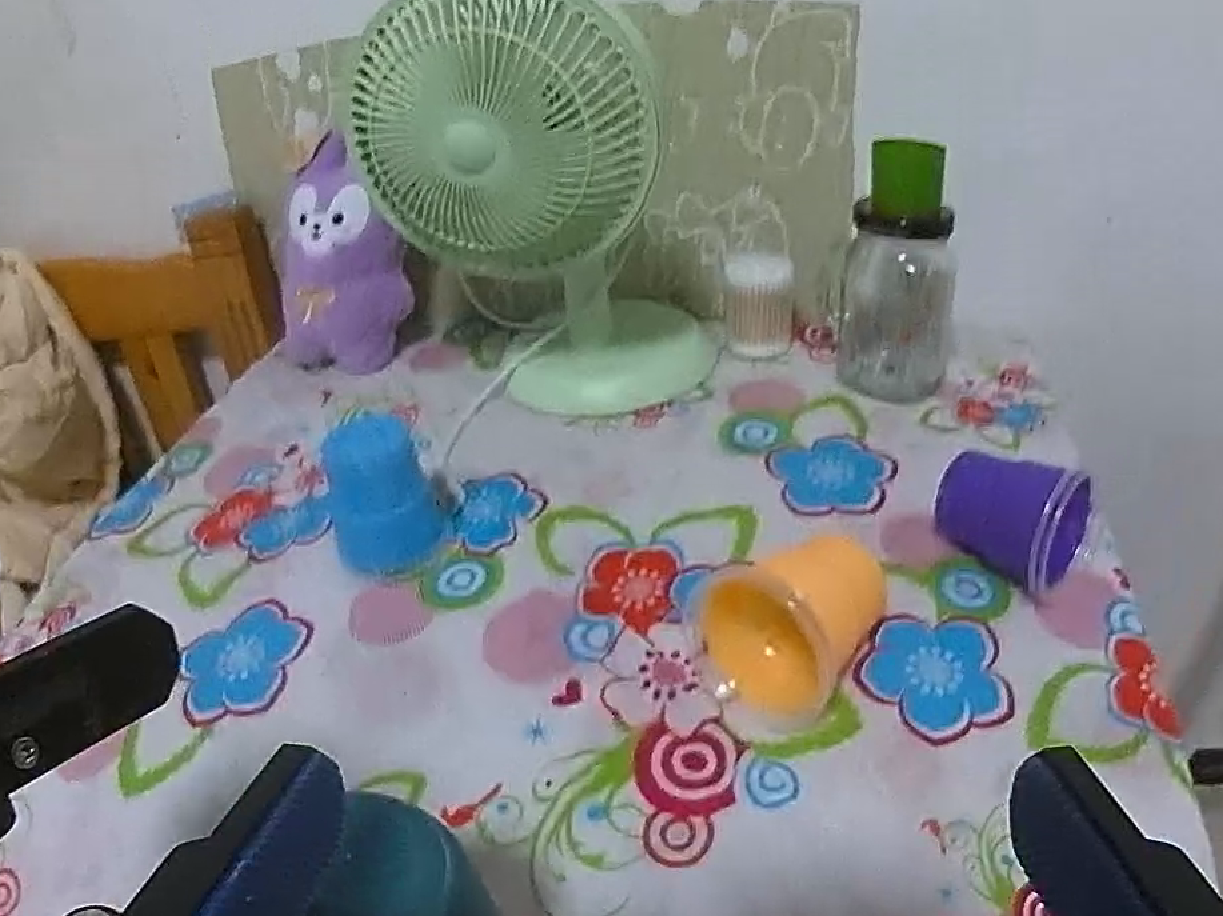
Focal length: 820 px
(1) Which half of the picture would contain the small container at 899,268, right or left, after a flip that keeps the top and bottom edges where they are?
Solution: left
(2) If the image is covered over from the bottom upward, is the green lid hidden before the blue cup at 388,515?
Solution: no
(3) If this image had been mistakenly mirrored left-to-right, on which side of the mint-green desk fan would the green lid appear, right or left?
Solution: left
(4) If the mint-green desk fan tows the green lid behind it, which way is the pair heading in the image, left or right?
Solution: left
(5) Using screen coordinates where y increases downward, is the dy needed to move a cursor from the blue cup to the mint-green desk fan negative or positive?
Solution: negative
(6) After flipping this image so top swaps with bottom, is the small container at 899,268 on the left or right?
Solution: right
